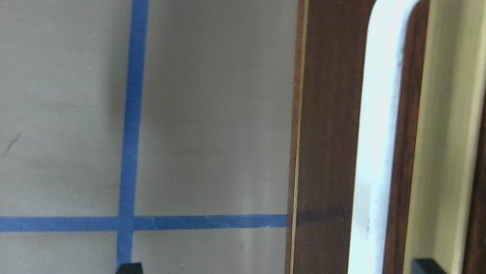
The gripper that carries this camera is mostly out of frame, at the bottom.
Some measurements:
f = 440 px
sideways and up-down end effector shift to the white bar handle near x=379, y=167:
right: 3.7 centimeters and up: 3.9 centimeters
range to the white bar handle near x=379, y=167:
15.4 centimeters
